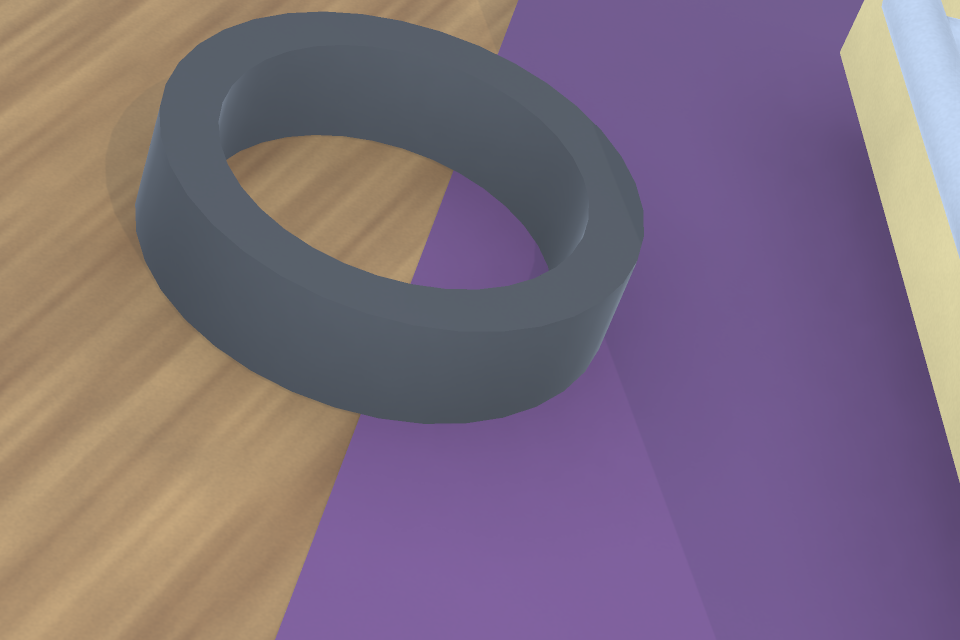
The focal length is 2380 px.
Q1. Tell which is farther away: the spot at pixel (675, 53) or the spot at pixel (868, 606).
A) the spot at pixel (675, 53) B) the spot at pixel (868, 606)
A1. A

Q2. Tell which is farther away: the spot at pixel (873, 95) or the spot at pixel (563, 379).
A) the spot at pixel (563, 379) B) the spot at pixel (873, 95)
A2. B

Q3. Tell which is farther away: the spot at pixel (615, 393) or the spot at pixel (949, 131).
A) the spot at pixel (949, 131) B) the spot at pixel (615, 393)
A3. B

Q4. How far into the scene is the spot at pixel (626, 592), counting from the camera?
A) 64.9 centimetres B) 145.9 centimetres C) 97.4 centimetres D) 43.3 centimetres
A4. D

